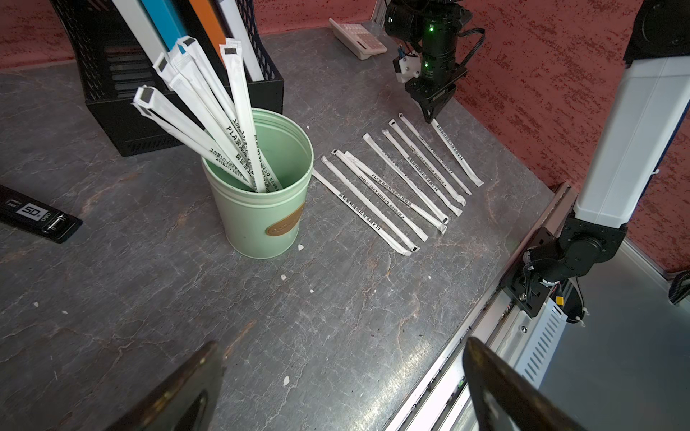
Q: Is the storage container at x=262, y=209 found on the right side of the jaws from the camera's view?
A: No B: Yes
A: A
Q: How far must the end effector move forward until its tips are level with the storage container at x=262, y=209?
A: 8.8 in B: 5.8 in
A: B
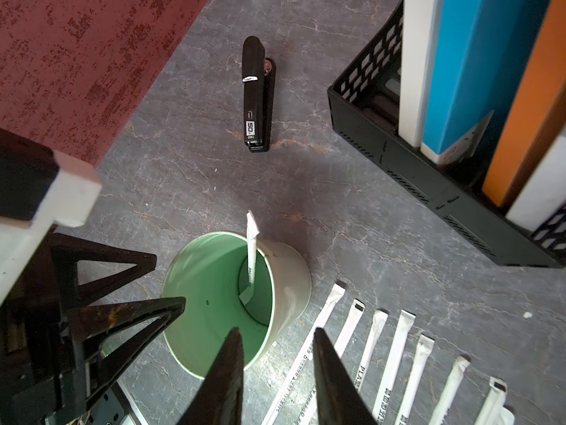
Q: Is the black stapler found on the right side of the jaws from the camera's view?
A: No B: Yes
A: A
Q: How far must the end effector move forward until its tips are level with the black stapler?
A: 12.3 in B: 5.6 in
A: A
